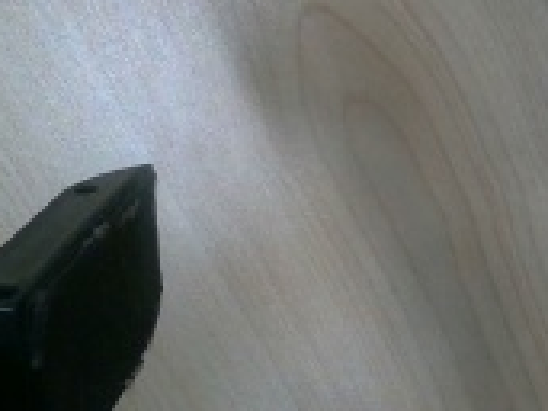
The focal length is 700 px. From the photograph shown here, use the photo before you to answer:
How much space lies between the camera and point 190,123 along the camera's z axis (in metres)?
0.158

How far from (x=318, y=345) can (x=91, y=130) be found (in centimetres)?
7.4

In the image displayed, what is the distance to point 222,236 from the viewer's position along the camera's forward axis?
0.166 meters

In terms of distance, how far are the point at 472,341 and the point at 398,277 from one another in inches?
1.01

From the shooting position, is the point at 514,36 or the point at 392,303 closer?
the point at 514,36

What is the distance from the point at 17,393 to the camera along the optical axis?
0.232ft

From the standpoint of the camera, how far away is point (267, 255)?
16.7 centimetres

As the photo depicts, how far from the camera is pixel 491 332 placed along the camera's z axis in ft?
0.555

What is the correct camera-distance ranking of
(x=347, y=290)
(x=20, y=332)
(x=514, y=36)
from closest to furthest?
(x=20, y=332), (x=514, y=36), (x=347, y=290)

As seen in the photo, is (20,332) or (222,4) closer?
(20,332)

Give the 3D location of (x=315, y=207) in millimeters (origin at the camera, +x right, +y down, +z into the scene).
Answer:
(10, 0, 162)

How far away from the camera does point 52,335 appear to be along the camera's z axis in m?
0.073

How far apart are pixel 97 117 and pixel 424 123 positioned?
0.073 m

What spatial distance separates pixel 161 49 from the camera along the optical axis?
0.154m

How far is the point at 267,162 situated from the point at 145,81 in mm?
32

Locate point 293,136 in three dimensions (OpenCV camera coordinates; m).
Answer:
(0.005, -0.016, 0.158)

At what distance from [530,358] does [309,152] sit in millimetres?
76

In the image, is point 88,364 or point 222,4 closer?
point 88,364

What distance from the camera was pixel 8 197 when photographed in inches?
6.57

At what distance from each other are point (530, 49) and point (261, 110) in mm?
61

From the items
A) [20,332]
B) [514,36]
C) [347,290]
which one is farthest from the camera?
[347,290]

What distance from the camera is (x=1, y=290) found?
0.072 metres

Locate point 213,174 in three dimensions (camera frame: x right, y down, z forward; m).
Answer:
(-0.013, -0.007, 0.162)
